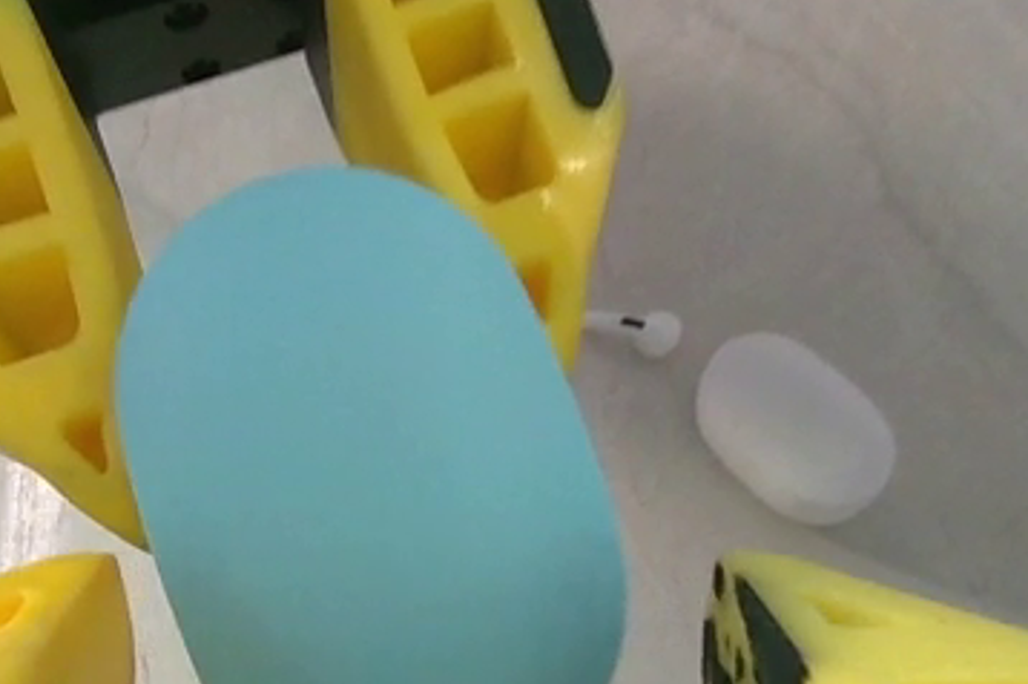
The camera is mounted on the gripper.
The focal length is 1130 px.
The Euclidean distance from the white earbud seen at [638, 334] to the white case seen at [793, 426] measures 5.7 cm.
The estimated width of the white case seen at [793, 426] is 5.9 cm.
